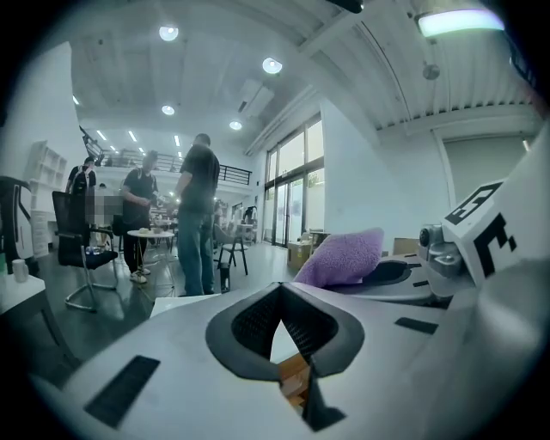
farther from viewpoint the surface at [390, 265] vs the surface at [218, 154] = The surface at [218, 154]
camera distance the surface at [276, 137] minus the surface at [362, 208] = 2.61 m
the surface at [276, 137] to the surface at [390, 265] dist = 5.71 m
